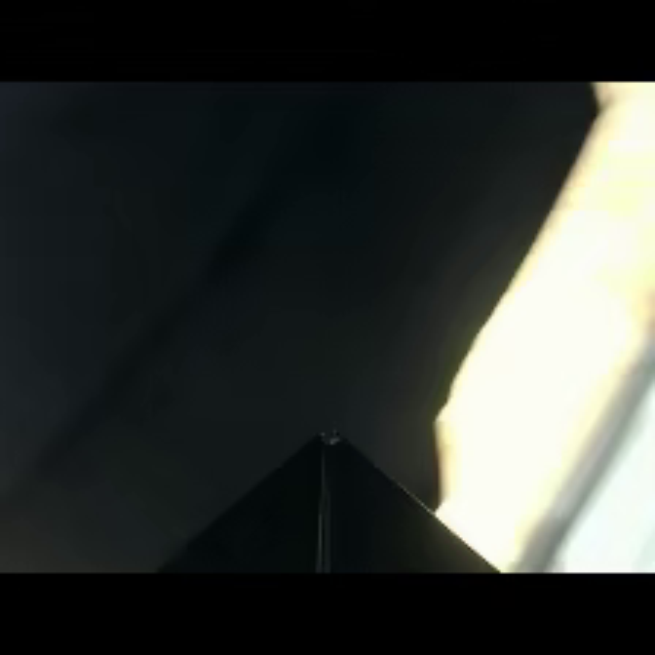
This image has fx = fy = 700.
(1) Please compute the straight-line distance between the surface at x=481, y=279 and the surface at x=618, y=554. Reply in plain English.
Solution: Somewhere around 166 millimeters.
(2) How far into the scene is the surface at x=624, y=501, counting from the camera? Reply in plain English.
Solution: I'd estimate 367 millimeters.
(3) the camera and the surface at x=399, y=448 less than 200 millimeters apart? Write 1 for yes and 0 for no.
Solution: 0
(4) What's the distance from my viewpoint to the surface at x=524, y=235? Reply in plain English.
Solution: Around 338 millimeters.
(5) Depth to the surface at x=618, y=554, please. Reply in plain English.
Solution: 368 millimeters, roughly.
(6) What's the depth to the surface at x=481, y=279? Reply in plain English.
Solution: Its depth is about 334 millimeters.
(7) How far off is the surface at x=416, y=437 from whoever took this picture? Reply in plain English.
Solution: The depth is 331 millimeters.
